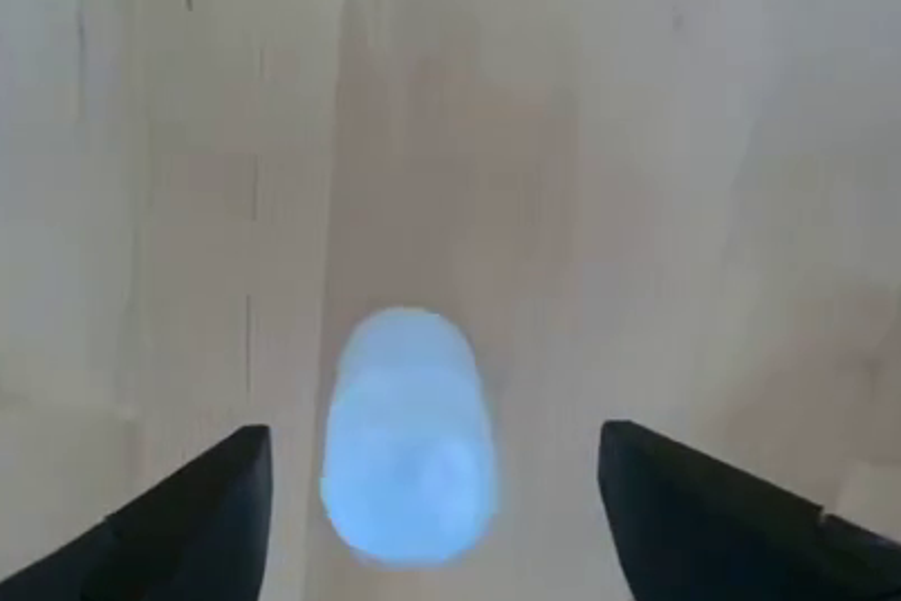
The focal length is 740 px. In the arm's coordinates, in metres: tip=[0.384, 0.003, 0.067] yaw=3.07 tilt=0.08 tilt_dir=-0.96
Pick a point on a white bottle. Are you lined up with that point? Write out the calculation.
White bottle: at (409, 433)
Where the gripper would land: (430, 400)
Gap right in the picture ≈ -0.004 m
Gap up in the picture ≈ -0.003 m
Picture right, in the arm's axes = (cos(yaw), sin(yaw)) = (cos(3.07), sin(3.07)) = (-0.997, 0.072)
Picture up, in the arm's axes = (-sin(yaw), cos(yaw)) = (-0.072, -0.997)
Move = gap right · picture right + gap up · picture up = -0.004 · (-0.997, 0.072) + (-0.003) · (-0.072, -0.997) = (0.004, 0.003) m
Target = tip + move = (0.384, 0.003) + (0.004, 0.003) = (0.388, 0.006) m
Length of the move = √(0.004² + 0.003²) = 0.005 m
Lined up (within 0.02 m)? 0.005 < 0.02, so yes
